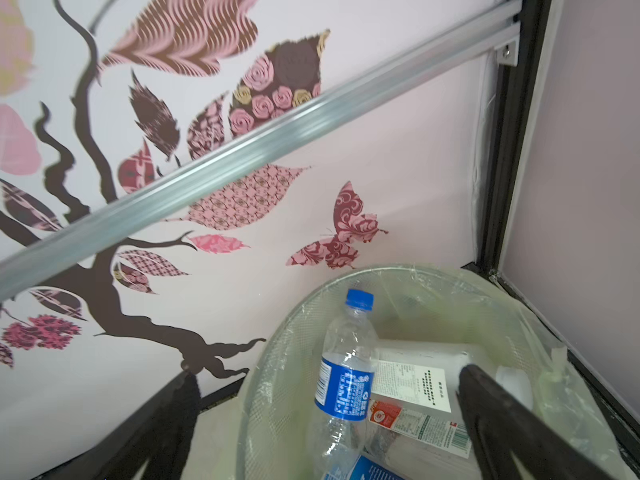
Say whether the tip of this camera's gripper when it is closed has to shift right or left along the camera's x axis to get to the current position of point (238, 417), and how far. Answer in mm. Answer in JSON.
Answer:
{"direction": "left", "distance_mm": 75}

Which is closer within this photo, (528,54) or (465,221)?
(528,54)

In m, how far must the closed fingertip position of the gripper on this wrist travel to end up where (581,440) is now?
0.190

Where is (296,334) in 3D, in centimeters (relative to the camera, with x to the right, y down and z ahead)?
(-2.5, 9.6, 30.1)

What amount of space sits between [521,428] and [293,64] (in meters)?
0.306

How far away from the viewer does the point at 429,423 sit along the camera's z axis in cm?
27.6

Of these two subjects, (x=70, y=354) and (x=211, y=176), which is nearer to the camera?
(x=211, y=176)

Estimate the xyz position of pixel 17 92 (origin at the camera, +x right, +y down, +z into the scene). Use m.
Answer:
(-0.257, -0.117, 0.230)

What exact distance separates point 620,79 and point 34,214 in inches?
23.73

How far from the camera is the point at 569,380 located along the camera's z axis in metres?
0.177

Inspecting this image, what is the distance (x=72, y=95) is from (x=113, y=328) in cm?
34.5

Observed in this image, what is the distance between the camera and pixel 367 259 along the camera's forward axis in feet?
1.702

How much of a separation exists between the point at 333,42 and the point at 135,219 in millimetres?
273

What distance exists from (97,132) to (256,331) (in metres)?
0.411

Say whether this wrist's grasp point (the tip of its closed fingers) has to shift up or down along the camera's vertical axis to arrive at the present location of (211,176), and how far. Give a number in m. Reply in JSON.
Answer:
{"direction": "up", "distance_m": 0.110}

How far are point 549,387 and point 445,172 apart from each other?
321 millimetres

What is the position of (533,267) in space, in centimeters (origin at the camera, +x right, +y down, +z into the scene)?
(38.0, 4.4, 46.9)

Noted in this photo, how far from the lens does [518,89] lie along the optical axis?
12.17 inches

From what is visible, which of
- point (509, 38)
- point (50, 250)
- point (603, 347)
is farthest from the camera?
point (603, 347)

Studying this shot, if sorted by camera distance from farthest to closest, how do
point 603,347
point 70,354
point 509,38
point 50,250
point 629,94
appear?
1. point 70,354
2. point 603,347
3. point 50,250
4. point 509,38
5. point 629,94

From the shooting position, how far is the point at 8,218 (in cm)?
29.6

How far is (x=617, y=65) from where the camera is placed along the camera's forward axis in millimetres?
233

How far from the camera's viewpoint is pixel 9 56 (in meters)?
0.215

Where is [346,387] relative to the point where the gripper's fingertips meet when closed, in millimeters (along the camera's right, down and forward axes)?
(25, 91, 177)

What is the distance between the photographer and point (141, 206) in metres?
0.292

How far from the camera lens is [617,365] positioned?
385mm
